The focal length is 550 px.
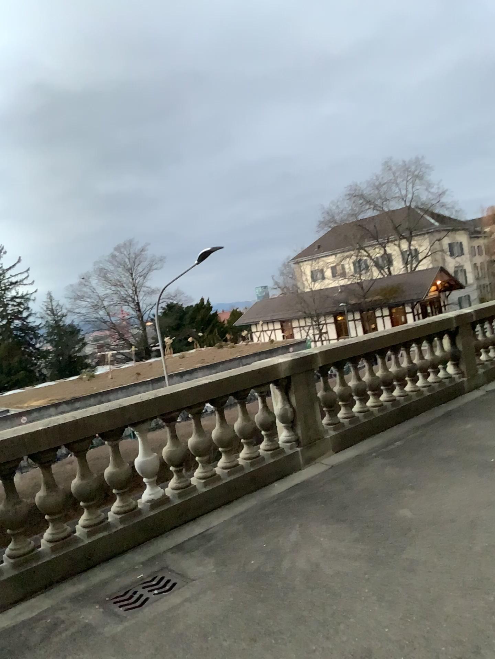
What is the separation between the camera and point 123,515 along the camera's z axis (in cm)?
410

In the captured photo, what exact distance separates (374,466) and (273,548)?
1599 mm

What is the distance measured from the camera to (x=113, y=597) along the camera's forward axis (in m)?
3.37

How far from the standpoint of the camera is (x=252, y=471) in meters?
4.94

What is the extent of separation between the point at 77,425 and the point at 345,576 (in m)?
2.08

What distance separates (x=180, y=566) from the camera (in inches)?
143

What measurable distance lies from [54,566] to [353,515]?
2086mm

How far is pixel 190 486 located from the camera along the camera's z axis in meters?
4.54

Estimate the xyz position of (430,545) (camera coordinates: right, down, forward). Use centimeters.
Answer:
(108, 132, 321)

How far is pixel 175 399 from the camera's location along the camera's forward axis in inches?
175

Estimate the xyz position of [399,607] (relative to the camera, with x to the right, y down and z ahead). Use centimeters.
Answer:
(74, 139, 265)

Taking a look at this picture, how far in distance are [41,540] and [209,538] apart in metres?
1.17

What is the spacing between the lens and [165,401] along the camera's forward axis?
4367 mm

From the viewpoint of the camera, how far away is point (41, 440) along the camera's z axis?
12.2 ft

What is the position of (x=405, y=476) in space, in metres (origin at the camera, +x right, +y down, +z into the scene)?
(1.30, 1.26, 4.47)

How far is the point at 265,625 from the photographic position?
2.73 metres
